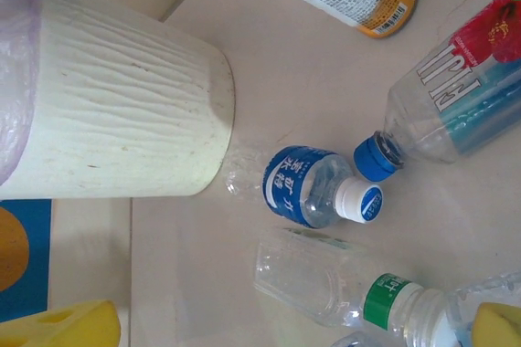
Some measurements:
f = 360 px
### Which direction would be a mistaken instruction for sliding from the green label at pixel (380,298) over to the blue-labelled bottle at pixel (516,56) in this image, left or right?
Left

### Putting the blue-labelled bottle at pixel (516,56) and the green label at pixel (380,298) in a lunchbox without changing their sideways order in the image, on which side does the blue-labelled bottle at pixel (516,56) end up: right or left?
Right

